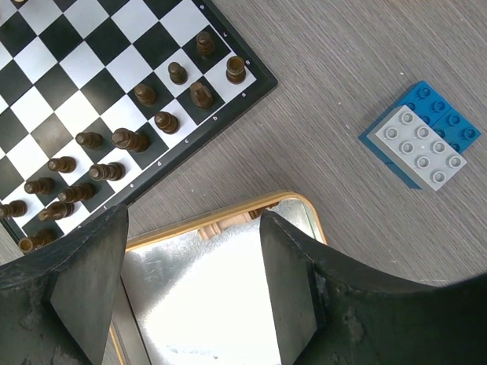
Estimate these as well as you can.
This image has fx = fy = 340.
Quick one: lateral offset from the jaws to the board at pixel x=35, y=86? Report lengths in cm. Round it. 15 cm to the left.
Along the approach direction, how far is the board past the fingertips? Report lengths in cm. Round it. ~18 cm.
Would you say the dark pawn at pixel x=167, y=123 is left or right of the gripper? Left.
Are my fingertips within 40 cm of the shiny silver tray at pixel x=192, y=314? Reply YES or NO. YES.
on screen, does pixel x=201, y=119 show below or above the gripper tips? Above.
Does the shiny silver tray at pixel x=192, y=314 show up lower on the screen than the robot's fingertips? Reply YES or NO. YES.
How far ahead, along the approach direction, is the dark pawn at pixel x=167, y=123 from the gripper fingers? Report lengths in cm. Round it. ~12 cm.
